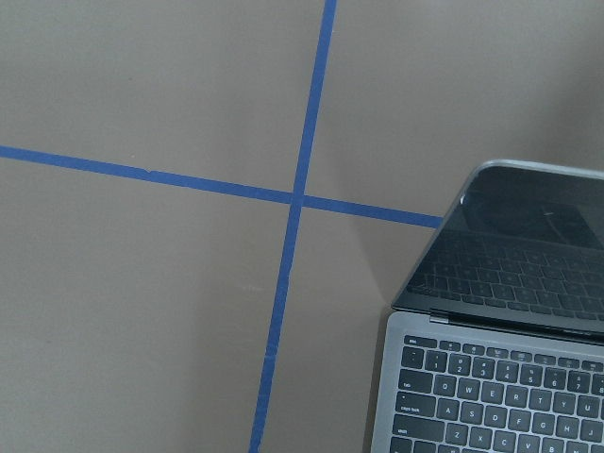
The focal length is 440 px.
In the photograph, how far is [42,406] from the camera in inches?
15.28

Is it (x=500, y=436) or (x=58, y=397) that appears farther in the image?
(x=58, y=397)

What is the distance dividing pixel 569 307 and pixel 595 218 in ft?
0.459

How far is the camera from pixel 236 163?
1.251 ft

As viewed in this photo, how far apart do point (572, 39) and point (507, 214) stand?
253 mm

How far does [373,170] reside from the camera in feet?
1.228

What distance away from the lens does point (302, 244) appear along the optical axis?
0.377 meters

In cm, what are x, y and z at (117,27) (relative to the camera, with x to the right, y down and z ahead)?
(-16.5, -17.9, 39.0)

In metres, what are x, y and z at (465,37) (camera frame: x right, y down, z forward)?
(0.139, -0.162, 0.371)

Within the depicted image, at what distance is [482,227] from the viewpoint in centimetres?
22.6

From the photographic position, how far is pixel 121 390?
38.4 cm

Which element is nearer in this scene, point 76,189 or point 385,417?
point 385,417

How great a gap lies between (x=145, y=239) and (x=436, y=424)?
29.1cm

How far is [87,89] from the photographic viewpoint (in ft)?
1.281

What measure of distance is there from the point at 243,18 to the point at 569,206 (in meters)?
0.308

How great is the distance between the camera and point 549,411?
1.167 feet

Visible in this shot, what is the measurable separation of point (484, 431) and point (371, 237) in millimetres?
183

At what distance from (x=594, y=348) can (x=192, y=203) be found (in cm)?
35.6

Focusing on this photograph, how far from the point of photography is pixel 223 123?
0.383 metres

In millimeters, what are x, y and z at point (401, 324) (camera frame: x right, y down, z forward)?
(83, 80, 365)
